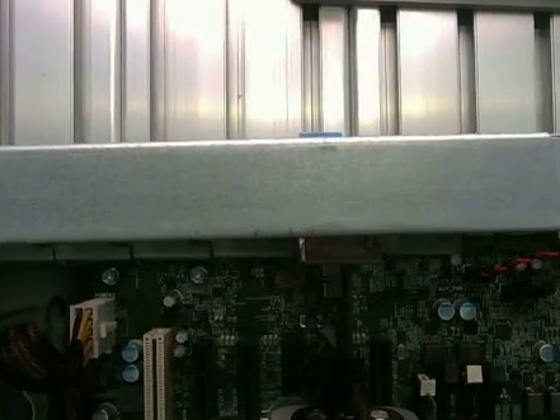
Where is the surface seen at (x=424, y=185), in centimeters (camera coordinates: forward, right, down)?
(8.3, 2.4, -0.4)

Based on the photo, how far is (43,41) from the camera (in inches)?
10.41

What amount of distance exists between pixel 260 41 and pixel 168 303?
13.9 cm

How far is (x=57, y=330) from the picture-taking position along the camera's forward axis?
22.3cm

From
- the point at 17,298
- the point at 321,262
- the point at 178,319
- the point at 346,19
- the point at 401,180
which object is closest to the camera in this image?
the point at 401,180

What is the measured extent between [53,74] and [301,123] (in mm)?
130

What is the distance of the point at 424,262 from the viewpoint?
23.0cm

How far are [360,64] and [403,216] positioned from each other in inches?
7.42

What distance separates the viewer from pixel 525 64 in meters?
0.250

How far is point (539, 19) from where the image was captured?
0.253 meters

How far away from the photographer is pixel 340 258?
12.5 centimetres

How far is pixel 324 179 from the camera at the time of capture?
8.4 centimetres

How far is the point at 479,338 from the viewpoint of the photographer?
226 millimetres

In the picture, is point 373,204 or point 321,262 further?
point 321,262

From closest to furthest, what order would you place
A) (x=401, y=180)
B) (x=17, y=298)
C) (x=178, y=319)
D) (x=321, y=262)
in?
(x=401, y=180), (x=321, y=262), (x=17, y=298), (x=178, y=319)

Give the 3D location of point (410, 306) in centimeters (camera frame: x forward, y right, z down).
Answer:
(22.9, 6.1, 4.5)

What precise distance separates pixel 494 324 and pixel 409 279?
1.76 inches

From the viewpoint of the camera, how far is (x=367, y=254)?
0.124 metres

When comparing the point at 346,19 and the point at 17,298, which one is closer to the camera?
the point at 17,298

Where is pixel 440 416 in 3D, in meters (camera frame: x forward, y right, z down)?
(0.221, 0.073, 0.094)

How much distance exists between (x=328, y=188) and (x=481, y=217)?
26 millimetres

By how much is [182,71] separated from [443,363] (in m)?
0.191

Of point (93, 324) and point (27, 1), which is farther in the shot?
point (27, 1)
